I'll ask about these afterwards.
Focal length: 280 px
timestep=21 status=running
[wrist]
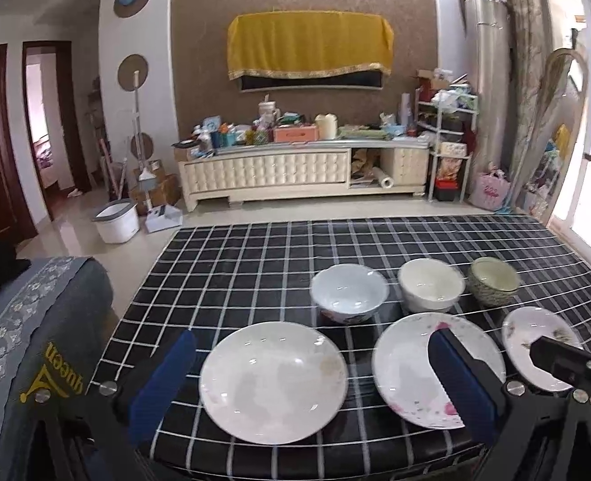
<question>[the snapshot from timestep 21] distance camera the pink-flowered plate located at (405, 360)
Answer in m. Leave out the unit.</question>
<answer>0.33</answer>
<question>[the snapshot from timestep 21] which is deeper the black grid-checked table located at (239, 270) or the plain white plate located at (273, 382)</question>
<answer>black grid-checked table</answer>
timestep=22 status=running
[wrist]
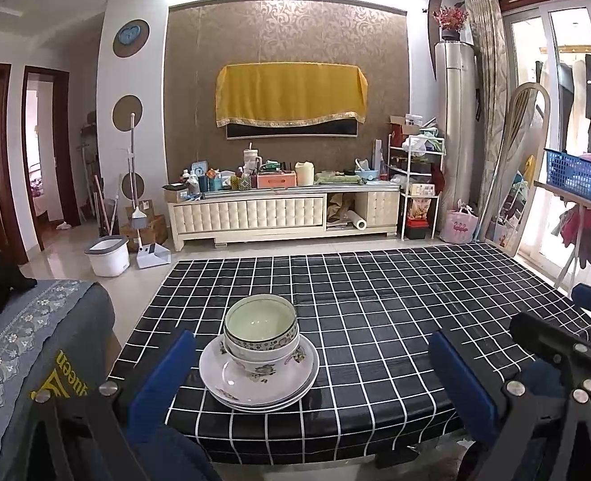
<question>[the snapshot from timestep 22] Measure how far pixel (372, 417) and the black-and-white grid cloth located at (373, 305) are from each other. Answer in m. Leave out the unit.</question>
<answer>0.30</answer>
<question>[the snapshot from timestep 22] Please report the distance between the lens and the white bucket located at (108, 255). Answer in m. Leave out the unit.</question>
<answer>1.50</answer>
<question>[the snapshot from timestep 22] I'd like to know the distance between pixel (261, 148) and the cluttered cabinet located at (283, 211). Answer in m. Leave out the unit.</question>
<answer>0.57</answer>
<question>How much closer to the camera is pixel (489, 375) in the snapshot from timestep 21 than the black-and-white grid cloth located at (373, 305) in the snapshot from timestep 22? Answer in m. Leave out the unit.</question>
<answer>0.53</answer>
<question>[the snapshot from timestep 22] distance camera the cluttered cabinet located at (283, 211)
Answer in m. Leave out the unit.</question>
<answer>1.97</answer>
